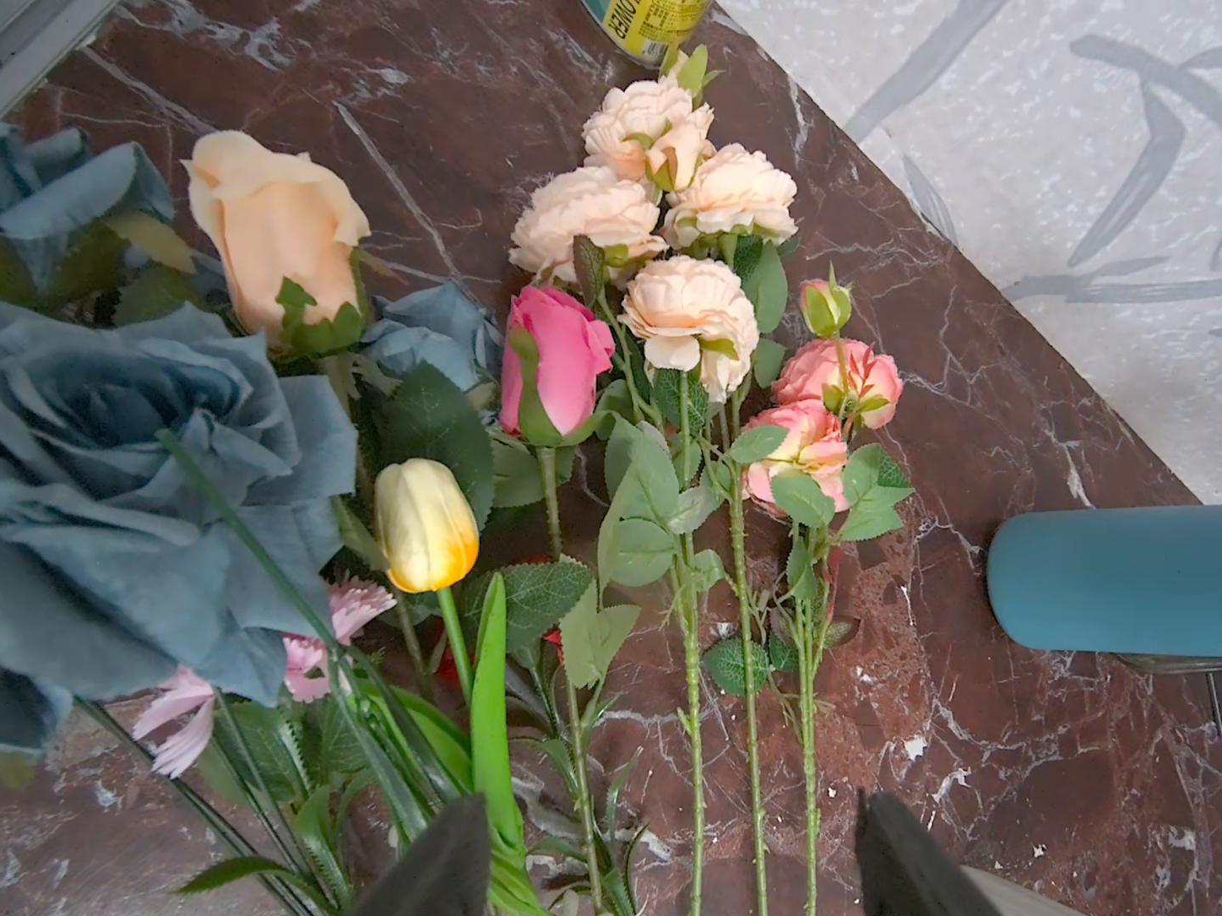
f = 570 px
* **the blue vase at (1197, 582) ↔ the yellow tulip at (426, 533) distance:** 0.41 m.
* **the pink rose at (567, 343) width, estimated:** 0.04 m.
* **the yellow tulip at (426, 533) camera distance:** 0.19 m.
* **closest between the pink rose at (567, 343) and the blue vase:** The pink rose.
